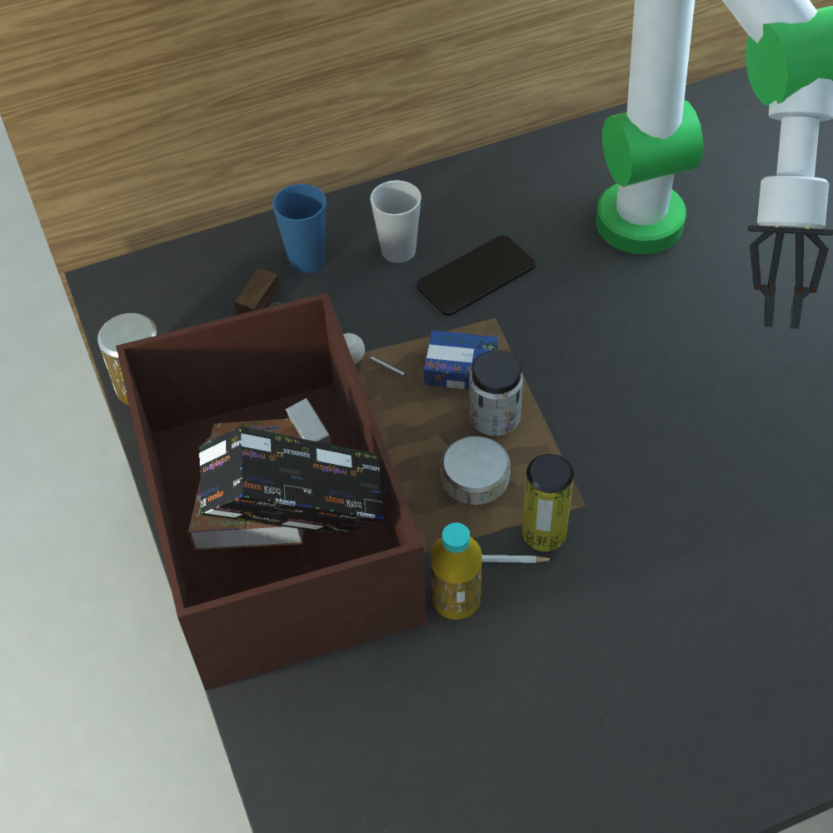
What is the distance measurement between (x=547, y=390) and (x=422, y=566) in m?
0.398

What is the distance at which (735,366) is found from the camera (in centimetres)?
165.7

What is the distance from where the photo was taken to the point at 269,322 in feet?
4.999

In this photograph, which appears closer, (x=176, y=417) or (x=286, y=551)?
(x=286, y=551)

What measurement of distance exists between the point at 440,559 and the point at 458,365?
345 millimetres

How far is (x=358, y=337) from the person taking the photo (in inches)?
65.28

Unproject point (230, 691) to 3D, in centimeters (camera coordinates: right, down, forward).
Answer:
(-20.7, 30.7, 139.7)

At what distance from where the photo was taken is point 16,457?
7.820 feet

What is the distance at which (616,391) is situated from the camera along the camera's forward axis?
1.638 m

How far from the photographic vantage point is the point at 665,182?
171.7 centimetres

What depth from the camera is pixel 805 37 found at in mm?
1407

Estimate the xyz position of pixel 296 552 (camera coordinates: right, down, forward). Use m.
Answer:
(-0.144, 0.163, 1.499)

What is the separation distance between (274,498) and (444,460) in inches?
13.33

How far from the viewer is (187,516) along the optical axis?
1534 millimetres

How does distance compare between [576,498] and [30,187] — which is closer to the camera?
[576,498]

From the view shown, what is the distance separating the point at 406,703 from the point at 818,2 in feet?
4.796

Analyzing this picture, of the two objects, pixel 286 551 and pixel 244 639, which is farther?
pixel 286 551
